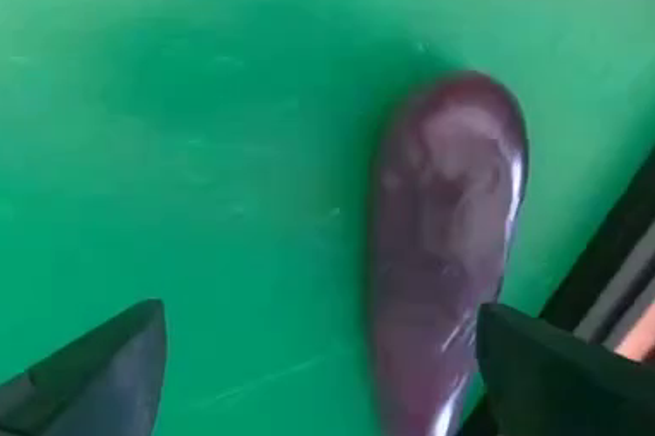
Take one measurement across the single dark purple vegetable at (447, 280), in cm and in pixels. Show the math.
Physical size ≈ 3.9 cm
Opposite edges: (367, 262), (497, 292)
Size in the image = √((497 - 367)² + (292 - 262)²) = 133 px
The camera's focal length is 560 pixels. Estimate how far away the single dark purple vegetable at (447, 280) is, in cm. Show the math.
Distance from the camera = focal length · physical size / size in the image = 560 · 3.9 / 133 = 16.4 cm
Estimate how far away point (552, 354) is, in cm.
8.4
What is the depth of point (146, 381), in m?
0.092
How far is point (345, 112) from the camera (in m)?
0.170
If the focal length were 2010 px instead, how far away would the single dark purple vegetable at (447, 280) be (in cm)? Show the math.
Distance from the camera = focal length · physical size / size in the image = 2010 · 3.9 / 133 = 58.9 cm
